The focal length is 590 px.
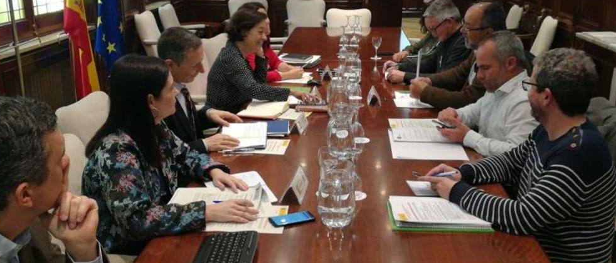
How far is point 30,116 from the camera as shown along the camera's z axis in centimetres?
116

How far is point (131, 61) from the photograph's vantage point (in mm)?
1844

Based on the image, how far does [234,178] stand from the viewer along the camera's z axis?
1.99 meters

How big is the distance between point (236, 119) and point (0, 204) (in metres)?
1.70

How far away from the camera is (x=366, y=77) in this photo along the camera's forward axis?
3879mm

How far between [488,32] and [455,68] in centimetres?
40

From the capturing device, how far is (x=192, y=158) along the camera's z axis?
209 centimetres

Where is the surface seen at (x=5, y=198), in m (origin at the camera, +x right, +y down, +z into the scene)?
(-0.58, 0.13, 1.13)

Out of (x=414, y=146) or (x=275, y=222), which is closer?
(x=275, y=222)

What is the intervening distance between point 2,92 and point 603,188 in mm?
3351

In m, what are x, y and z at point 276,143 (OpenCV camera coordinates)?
(-0.13, 0.05, 2.44)

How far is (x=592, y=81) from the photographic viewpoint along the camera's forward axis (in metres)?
1.75

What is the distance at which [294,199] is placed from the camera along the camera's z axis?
1.83 metres

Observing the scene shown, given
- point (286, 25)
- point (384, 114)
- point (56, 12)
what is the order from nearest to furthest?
point (384, 114) → point (56, 12) → point (286, 25)

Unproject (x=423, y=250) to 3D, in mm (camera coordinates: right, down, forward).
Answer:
(301, 312, 1547)

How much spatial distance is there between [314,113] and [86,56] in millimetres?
2110

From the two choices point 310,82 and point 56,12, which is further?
point 56,12

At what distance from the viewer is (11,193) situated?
1.13m

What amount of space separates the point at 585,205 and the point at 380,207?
588 millimetres

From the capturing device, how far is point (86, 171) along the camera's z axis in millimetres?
1719

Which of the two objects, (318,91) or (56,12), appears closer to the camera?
(318,91)

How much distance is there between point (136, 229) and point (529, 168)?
4.10ft

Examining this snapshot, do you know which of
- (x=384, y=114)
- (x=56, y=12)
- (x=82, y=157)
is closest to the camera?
(x=82, y=157)
